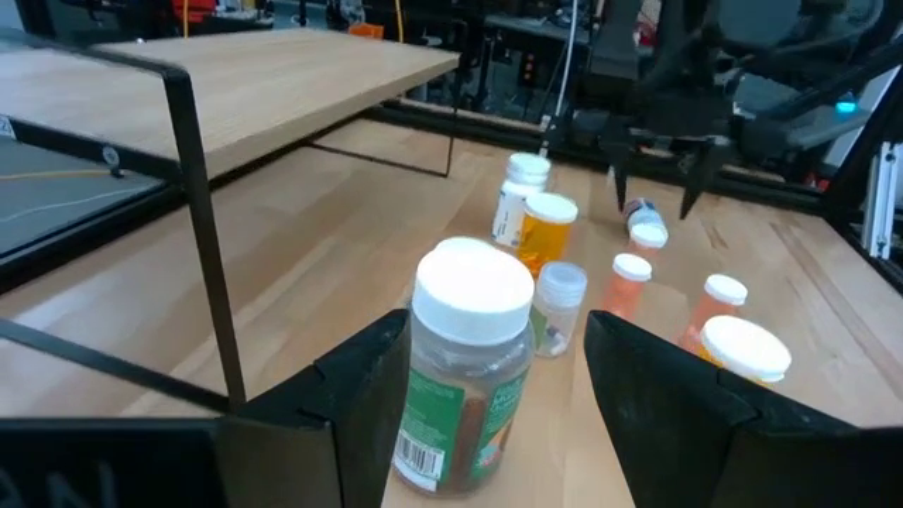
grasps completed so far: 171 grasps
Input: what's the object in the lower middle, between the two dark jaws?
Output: a bottle with a green label
Input: Tell me the end-effector-frame translation to the green-labelled bottle at (466,359). No need to be exact. Answer in a sentence.
Output: The three-part move needed to put the fingertips on the green-labelled bottle at (466,359) is 1cm left, 4cm down and 6cm forward.
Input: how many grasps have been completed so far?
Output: 171 grasps
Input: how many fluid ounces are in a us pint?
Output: there are 16 us fluid ounces in a us pint.
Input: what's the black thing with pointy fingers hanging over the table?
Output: it looks like another robot gripper.
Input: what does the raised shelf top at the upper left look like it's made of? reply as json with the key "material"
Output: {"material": "wood"}
